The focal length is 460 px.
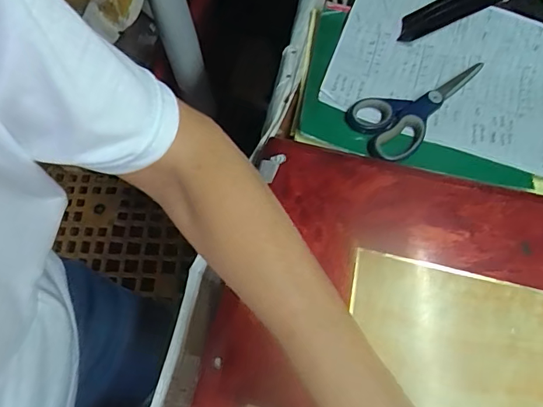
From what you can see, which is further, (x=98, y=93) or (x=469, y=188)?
(x=469, y=188)

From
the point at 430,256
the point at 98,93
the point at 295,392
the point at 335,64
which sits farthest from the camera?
the point at 335,64

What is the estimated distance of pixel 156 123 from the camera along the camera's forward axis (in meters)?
0.252

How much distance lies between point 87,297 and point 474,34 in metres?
0.550

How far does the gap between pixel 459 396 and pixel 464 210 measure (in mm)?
166

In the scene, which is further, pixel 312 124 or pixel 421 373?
pixel 312 124

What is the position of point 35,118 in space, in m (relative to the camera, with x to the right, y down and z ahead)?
(-0.112, -0.041, 0.216)

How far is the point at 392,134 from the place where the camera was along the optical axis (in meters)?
0.501

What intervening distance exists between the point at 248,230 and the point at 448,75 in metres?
0.408

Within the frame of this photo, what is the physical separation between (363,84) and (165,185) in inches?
12.82

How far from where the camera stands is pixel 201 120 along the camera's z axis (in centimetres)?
29.2

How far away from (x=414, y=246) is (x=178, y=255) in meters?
0.773

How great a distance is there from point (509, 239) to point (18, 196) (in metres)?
0.401

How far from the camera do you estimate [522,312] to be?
0.397 metres

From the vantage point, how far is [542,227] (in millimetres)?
436

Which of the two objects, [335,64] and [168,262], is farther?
[168,262]

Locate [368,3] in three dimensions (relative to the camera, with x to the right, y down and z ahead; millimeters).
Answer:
(120, -248, 571)

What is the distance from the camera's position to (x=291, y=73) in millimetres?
535

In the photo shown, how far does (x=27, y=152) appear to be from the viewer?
0.765 ft

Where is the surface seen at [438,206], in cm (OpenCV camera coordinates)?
(15.6, 0.3, 43.8)

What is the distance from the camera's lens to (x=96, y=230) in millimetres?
1110

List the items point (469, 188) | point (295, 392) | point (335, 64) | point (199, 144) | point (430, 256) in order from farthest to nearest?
1. point (335, 64)
2. point (469, 188)
3. point (430, 256)
4. point (295, 392)
5. point (199, 144)

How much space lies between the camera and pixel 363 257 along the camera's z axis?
1.322ft
